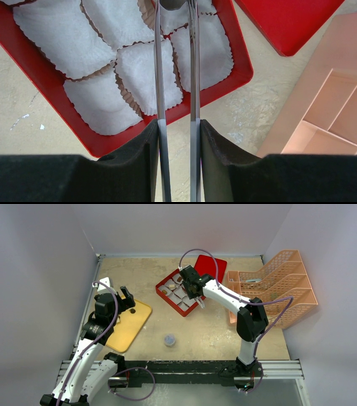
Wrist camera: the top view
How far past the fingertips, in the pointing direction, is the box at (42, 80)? 4.2 cm
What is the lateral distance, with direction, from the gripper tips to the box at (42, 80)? Left: 12.9 cm
